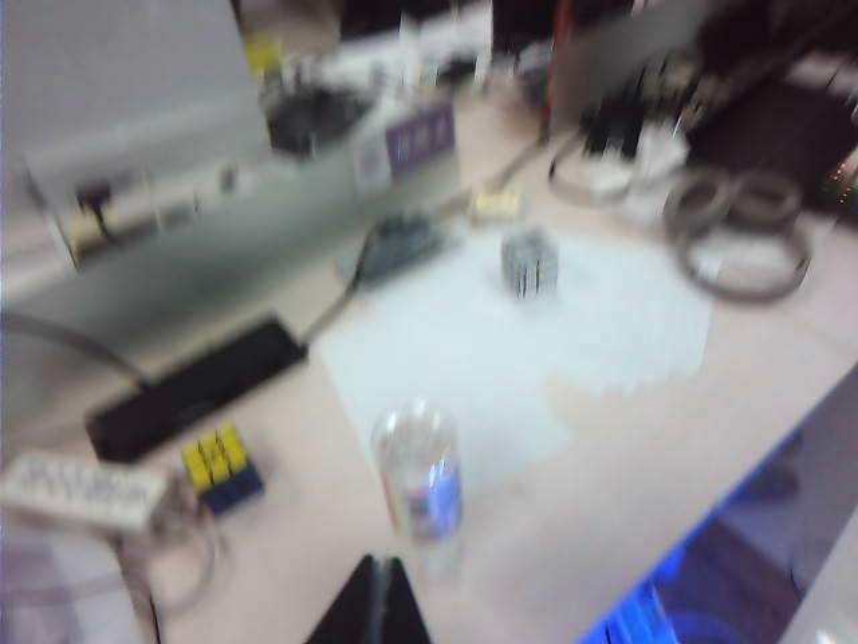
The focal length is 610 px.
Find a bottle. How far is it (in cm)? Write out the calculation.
Pixel: (412, 436)
Edge pixels: (386, 499), (459, 480)
Span in the image = sqrt((459 - 386)^2 + (499 - 480)^2) = 75 px
Actual span ≈ 5.8 cm
Distance from the camera = focal length * actual span / span in the image = 610 * 5.8 / 75 = 47.2 cm
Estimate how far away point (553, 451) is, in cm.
65.8
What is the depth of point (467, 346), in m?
0.78
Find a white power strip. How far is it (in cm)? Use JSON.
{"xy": [114, 497], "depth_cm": 62.7}
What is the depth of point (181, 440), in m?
0.72
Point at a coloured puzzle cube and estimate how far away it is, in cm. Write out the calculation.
Pixel: (221, 472)
Edge pixels: (202, 435), (237, 503)
Span in the image = sqrt((237 - 202)^2 + (503 - 435)^2) = 76 px
Actual span ≈ 8.1 cm
Distance from the camera = focal length * actual span / span in the image = 610 * 8.1 / 76 = 65.0 cm
